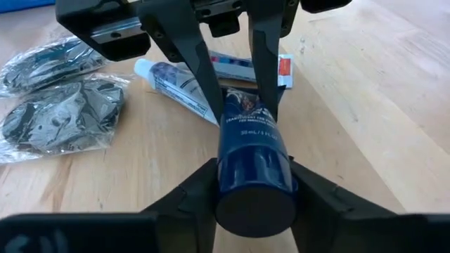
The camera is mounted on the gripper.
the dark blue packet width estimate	3cm
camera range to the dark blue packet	8cm
